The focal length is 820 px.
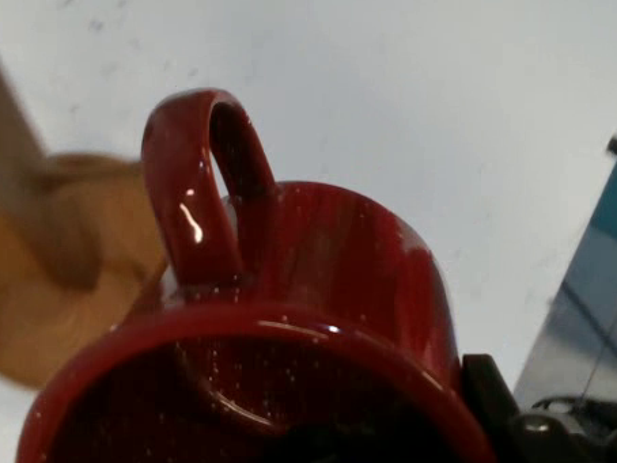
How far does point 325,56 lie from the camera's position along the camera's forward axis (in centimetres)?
55.4

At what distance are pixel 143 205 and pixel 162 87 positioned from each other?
0.304 ft

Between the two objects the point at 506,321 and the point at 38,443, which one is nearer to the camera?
the point at 38,443

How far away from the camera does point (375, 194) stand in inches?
20.44

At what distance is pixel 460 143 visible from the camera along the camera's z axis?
0.536m

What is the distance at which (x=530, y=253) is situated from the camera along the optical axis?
511 mm

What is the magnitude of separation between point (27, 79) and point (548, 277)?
0.351 metres

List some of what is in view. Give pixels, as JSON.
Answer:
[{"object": "red mug", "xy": [279, 383]}]

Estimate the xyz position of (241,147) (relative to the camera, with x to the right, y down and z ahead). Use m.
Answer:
(-0.014, -0.018, 0.173)

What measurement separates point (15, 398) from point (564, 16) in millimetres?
434

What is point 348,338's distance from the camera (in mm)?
123

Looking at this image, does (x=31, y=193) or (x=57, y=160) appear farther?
(x=57, y=160)

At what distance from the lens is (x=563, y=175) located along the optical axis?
1.746ft

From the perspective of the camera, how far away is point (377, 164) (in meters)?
0.527

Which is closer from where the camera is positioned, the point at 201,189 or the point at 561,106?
the point at 201,189

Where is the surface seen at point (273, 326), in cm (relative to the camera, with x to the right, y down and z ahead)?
(-0.5, 1.4, 12.2)

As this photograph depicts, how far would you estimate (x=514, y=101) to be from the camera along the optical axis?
55.0cm

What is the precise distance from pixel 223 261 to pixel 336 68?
43.5 cm
